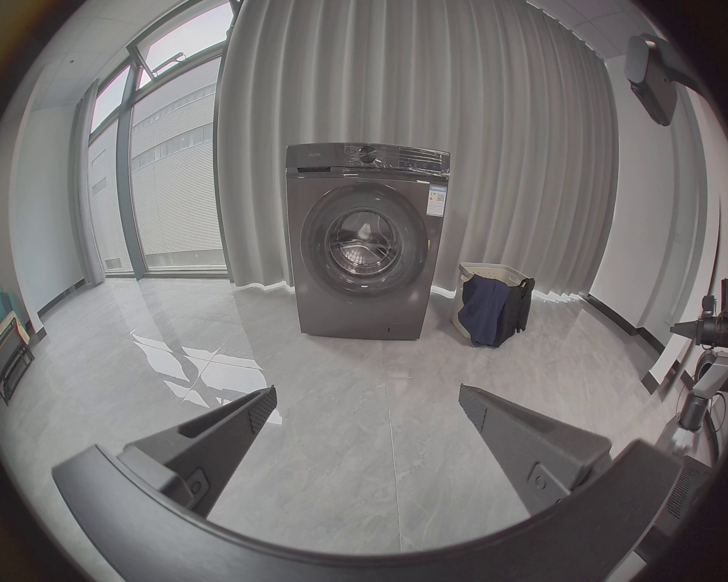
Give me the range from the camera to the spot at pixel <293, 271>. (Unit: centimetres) 81.0
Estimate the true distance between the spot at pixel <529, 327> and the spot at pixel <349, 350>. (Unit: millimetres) 1198
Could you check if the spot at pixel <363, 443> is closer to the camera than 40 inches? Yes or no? yes
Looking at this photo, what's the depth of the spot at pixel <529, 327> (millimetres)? 1078
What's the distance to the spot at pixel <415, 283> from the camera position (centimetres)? 81.6
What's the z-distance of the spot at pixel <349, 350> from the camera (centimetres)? 90.3
